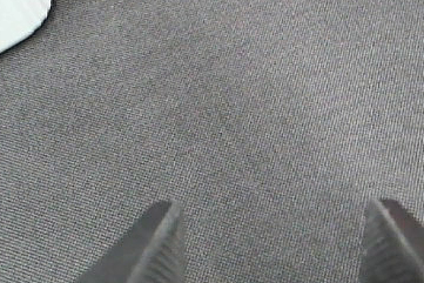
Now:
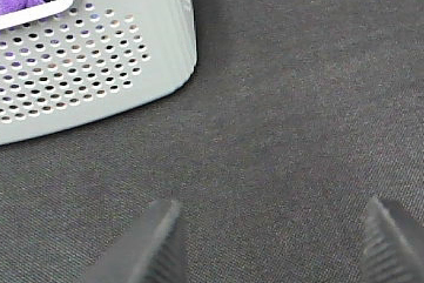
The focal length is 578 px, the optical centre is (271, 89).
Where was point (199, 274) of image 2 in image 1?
[100, 231]
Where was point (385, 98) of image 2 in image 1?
[271, 4]
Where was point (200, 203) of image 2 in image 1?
[88, 155]
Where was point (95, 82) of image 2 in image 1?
out of view
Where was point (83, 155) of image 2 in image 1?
out of view
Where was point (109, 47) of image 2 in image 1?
out of view
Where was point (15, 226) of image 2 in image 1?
out of view
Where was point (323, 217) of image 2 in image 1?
[224, 145]
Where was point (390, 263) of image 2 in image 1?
on the gripper
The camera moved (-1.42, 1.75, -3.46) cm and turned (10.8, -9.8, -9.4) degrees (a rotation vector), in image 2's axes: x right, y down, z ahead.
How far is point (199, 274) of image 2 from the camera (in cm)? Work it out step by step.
In image 1: (100, 231)
Lens distortion: small
With the camera's turn undone = (100, 231) rotated by (-10.8, 9.8, 9.4) degrees = (166, 322)
Shift in y = 322 - 274 = 48 px
Pixels from centre = 322 - 89 = 233 px
Depth = (focal length * move down - pixels from centre * move ahead) / shift = (578 * 1.75 - 233 * (-3.46)) / 48 = (1011.5 - (-806.18)) / 48 = 1817.68 / 48 = 37.9 cm
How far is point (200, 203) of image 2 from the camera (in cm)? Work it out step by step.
In image 1: (88, 155)
Lens distortion: small
With the camera's turn undone = (88, 155) rotated by (-10.8, 9.8, 9.4) degrees = (171, 241)
Shift in y = 241 - 203 = 38 px
Pixels from centre = 241 - 89 = 152 px
Depth = (focal length * move down - pixels from centre * move ahead) / shift = (578 * 1.75 - 152 * (-3.46)) / 38 = (1011.5 - (-525.92)) / 38 = 1537.42 / 38 = 40.5 cm
